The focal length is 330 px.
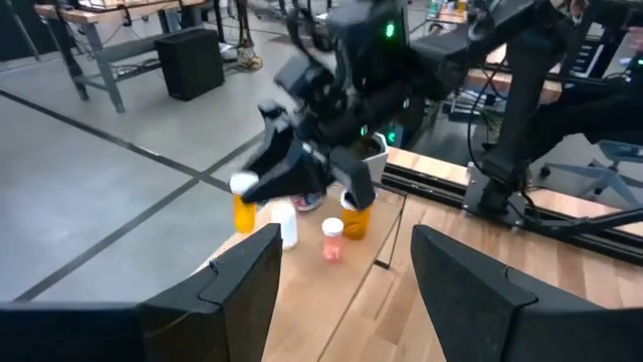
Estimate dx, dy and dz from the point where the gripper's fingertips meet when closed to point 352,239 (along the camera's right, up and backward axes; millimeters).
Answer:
(32, -62, -364)

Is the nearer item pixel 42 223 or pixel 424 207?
pixel 424 207

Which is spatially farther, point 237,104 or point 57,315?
point 237,104

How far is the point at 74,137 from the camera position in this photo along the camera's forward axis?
2591mm

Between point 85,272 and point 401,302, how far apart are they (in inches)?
65.60

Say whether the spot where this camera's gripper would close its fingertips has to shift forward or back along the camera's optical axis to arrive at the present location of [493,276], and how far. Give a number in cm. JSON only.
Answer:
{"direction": "back", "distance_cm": 4.0}

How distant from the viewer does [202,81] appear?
3.208 m

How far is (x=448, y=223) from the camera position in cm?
71.4

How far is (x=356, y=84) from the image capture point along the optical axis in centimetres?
32.2

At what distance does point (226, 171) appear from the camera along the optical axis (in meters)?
2.259

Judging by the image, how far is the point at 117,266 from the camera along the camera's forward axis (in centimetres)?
160.7

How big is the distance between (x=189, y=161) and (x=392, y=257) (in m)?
2.066

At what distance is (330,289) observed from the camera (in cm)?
40.7

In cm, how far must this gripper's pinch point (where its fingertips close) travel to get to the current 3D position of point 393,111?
23.9

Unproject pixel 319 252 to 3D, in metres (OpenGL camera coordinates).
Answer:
(-0.005, -0.096, -0.454)

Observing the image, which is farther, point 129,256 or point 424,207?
point 129,256

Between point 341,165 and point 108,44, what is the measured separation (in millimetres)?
3423

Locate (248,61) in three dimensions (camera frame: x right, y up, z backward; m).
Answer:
(-0.880, 1.434, -3.820)

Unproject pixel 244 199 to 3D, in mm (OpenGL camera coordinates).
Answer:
(-76, -15, -312)

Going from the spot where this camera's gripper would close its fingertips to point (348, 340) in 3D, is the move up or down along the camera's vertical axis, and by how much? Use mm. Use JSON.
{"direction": "down", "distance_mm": 225}

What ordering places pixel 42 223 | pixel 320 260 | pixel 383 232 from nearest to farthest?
pixel 320 260 < pixel 383 232 < pixel 42 223

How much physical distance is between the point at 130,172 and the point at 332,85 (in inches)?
91.93

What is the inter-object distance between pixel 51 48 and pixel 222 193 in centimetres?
369.5

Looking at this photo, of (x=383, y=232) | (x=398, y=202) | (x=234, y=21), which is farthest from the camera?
(x=234, y=21)

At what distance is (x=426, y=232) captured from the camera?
0.096 metres

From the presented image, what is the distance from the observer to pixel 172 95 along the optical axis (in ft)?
10.491

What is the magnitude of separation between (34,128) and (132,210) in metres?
1.615
